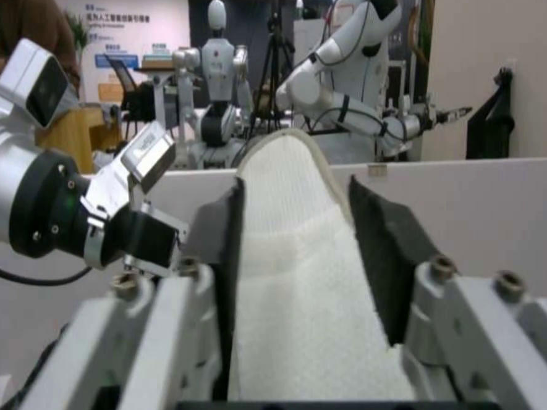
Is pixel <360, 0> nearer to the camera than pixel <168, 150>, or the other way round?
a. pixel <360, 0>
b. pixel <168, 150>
b.
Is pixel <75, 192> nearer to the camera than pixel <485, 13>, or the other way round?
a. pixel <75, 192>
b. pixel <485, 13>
a.
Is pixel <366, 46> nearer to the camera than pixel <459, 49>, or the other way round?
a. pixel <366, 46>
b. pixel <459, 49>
a.
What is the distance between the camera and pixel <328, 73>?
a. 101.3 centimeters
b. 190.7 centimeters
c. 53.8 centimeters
a.
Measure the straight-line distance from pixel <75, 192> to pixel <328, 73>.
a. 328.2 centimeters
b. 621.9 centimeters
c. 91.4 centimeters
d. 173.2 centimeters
c.
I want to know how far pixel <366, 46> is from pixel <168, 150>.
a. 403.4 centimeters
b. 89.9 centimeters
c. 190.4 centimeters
b.
